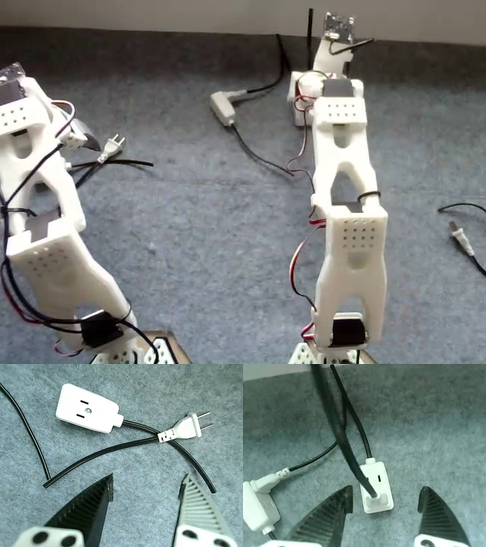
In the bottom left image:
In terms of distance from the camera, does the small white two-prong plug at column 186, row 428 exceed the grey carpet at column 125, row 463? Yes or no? no
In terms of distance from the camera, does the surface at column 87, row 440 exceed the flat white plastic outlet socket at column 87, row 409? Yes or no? yes
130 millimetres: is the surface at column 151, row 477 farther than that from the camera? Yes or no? yes
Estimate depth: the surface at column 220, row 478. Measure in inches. 7.5 inches
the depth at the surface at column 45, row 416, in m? 0.165 metres
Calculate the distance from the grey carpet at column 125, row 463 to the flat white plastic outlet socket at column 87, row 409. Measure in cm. 7.0 centimetres
